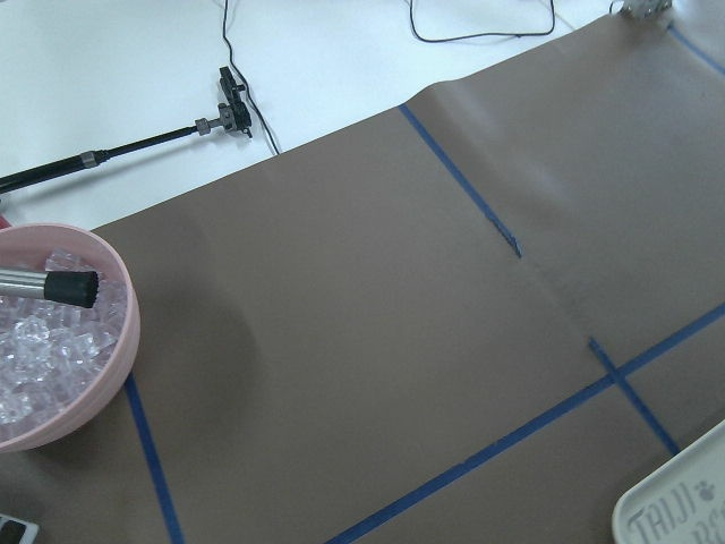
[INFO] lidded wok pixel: No lidded wok in view
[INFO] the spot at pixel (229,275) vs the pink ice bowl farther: The spot at pixel (229,275)
